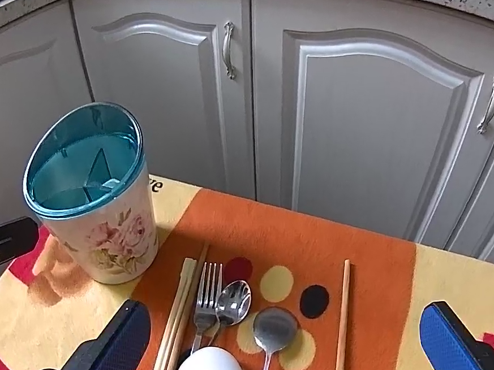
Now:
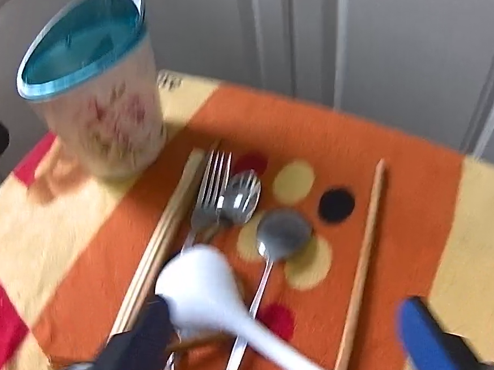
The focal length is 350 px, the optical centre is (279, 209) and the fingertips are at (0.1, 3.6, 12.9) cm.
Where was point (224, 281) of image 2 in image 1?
out of view
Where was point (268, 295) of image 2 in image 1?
out of view
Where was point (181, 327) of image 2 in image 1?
out of view
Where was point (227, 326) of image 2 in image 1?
out of view
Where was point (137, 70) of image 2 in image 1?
[140, 194]
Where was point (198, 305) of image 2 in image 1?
out of view
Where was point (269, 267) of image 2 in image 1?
[268, 359]
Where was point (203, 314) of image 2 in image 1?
out of view
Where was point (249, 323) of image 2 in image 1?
out of view
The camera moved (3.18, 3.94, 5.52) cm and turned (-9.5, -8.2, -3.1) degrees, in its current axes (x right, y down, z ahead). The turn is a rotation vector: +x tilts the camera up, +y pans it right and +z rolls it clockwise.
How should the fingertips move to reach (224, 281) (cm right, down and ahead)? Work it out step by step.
Match in image 1: out of view, so can't triangulate
Depth by eye ≈ 21.5 cm
Right of the camera = (x − centre x) × depth ÷ focal length = (224 − 279) × 21.5 ÷ 350 = -3.4 cm
Down from the camera = (y − centre y) × depth ÷ focal length = (281 − 209) × 21.5 ÷ 350 = 4.4 cm
From the fingertips = (right, down, depth) − fingertips = (-3.4, 4.4, 21.5) − (0.1, 3.6, 12.9) = (-3.5, 0.8, 8.6) cm
Would the fingertips close on that exact spot? no
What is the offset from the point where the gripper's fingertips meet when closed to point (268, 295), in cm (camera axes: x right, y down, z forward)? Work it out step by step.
Match in image 1: out of view, so can't triangulate
Depth by eye ≈ 22.6 cm
Right of the camera = (x − centre x) × depth ÷ focal length = (268 − 279) × 22.6 ÷ 350 = -0.7 cm
Down from the camera = (y − centre y) × depth ÷ focal length = (295 − 209) × 22.6 ÷ 350 = 5.6 cm
From the fingertips = (right, down, depth) − fingertips = (-0.7, 5.6, 22.6) − (0.1, 3.6, 12.9) = (-0.8, 2.0, 9.7) cm
Would the fingertips close on that exact spot? no
